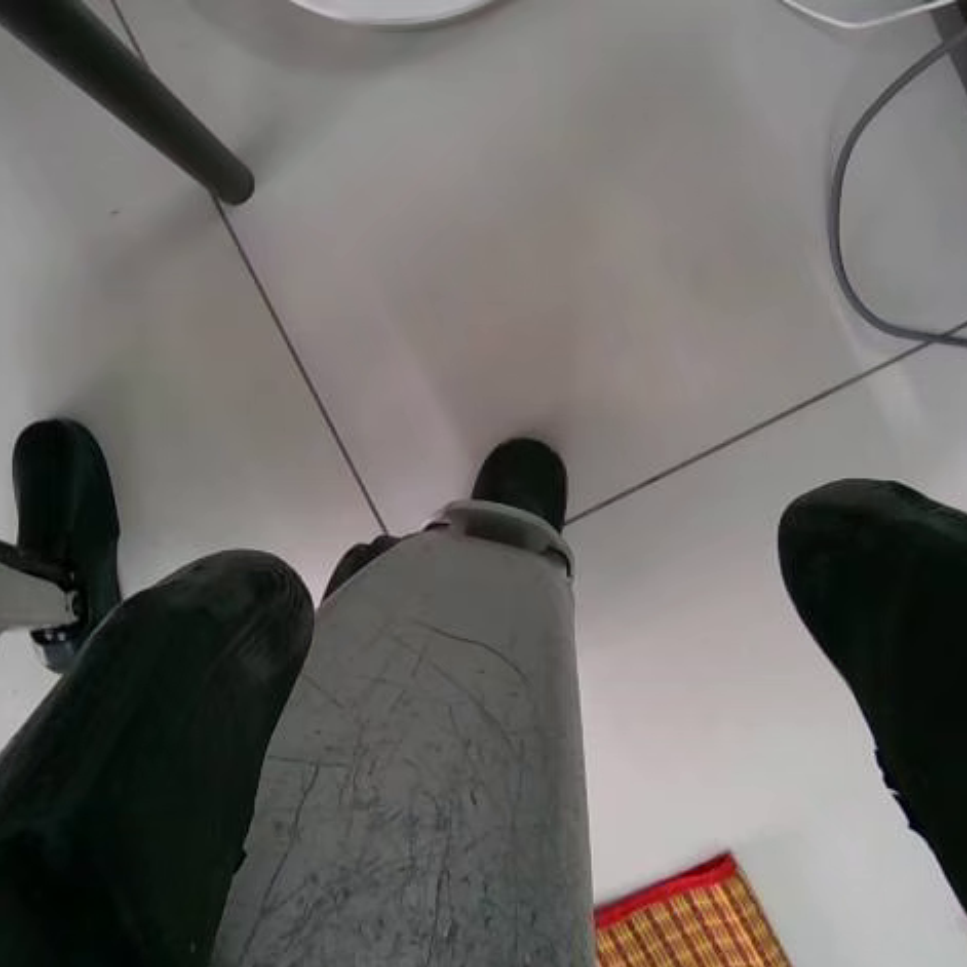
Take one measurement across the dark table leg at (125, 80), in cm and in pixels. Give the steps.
Actual size ≈ 2.9 cm
Edges: (104, 107), (140, 62)
Apparent size = √((140 − 104)² + (107 − 62)²) = 58 px
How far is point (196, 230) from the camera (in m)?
0.612
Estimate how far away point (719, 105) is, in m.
0.593
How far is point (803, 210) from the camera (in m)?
0.592
